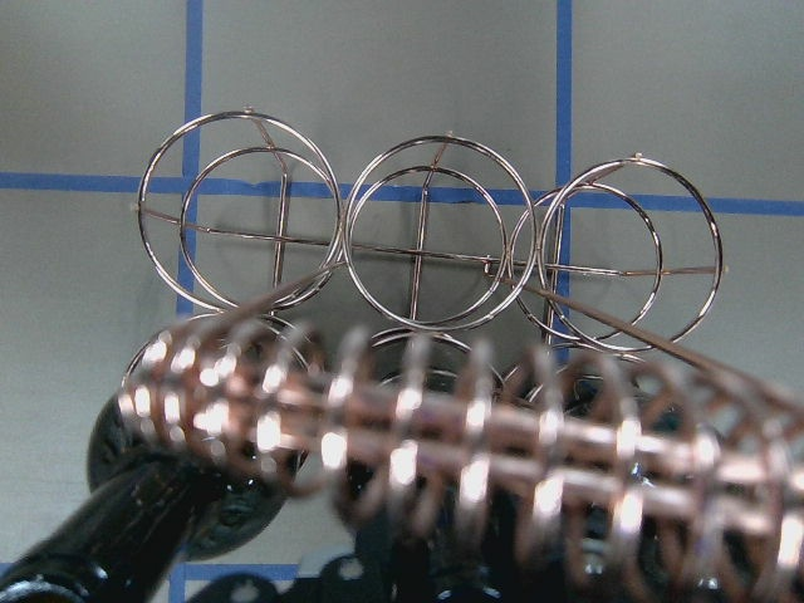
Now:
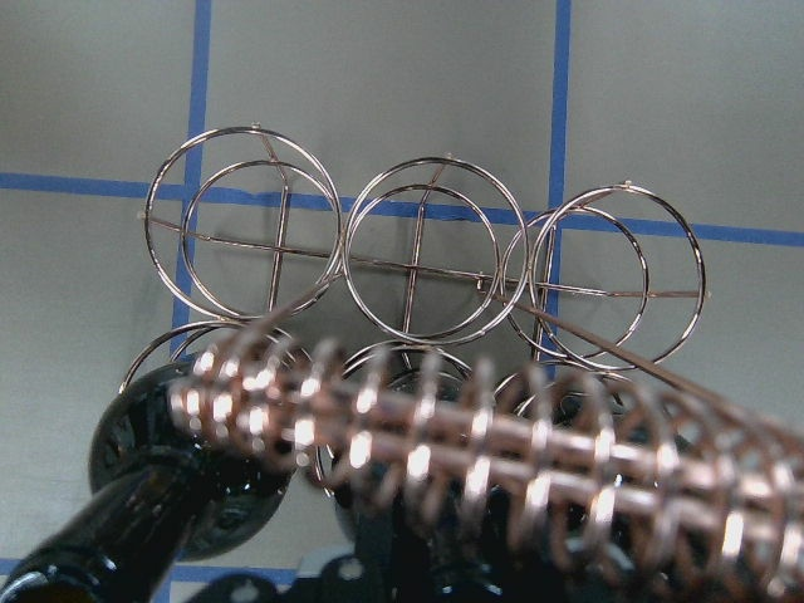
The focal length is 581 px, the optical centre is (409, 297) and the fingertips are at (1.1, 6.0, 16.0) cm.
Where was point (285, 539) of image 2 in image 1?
[300, 534]
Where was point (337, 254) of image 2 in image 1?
[337, 241]
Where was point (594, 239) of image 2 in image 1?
[605, 217]
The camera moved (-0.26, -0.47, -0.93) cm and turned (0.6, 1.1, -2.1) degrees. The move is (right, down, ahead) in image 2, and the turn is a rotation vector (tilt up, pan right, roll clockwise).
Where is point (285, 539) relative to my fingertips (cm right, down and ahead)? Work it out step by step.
Match in image 1: (300, 534)
Lens distortion: small
Corrected for the turn = (300, 534) rotated by (-0.6, -1.1, 2.1) degrees = (279, 538)
Shift in x = 279 - 285 = -6 px, too small to triangulate
Estimated depth ~ 36.8 cm
Right of the camera = (x - centre x) * depth / focal length = (285 - 409) * 36.8 / 581 = -7.9 cm
Down from the camera = (y - centre y) * depth / focal length = (539 - 297) * 36.8 / 581 = 15.3 cm
From the fingertips = (right, down, depth) - fingertips = (-7.9, 15.3, 36.8) - (1.1, 6.0, 16.0) = (-9.0, 9.3, 20.8) cm
Between the fingers? no
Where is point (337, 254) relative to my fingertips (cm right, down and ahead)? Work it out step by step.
Match in image 1: (337, 241)
Lens distortion: small, but the parallax is too slight for a reliable depth
Estimated depth ~ 35.2 cm
Right of the camera = (x - centre x) * depth / focal length = (337 - 409) * 35.2 / 581 = -4.4 cm
Down from the camera = (y - centre y) * depth / focal length = (254 - 297) * 35.2 / 581 = -2.6 cm
From the fingertips = (right, down, depth) - fingertips = (-4.4, -2.6, 35.2) - (1.1, 6.0, 16.0) = (-5.5, -8.6, 19.2) cm
Between the fingers? no
